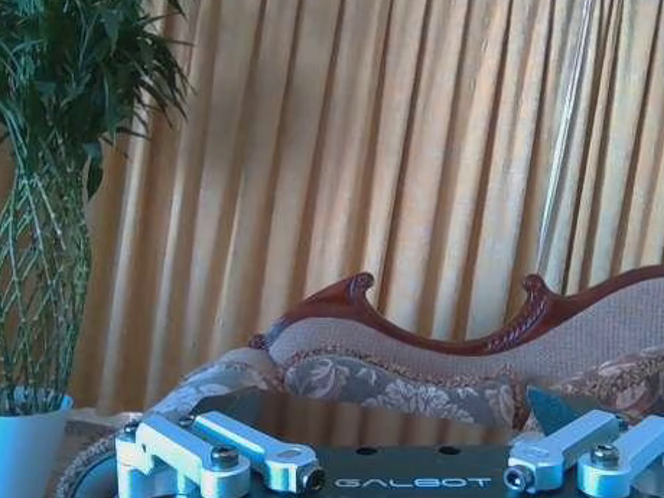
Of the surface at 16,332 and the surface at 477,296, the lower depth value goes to the surface at 16,332.
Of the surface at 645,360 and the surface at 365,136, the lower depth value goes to the surface at 645,360.
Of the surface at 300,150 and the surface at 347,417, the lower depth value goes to the surface at 347,417.
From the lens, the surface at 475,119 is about 2.37 m away.
